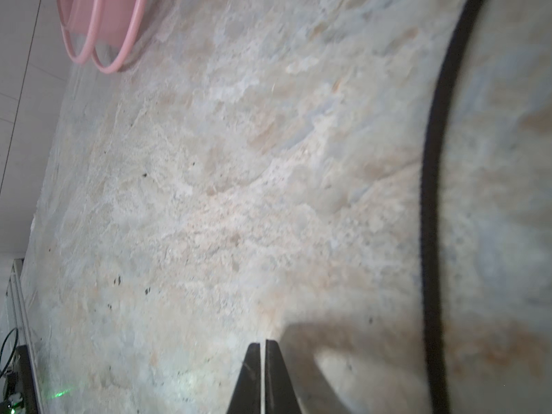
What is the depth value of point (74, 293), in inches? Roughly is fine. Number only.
9
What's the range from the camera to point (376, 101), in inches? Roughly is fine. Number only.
4
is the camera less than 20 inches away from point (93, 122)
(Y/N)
Y.
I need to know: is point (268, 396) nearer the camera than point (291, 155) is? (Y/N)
Y.
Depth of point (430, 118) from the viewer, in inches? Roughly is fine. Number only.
3
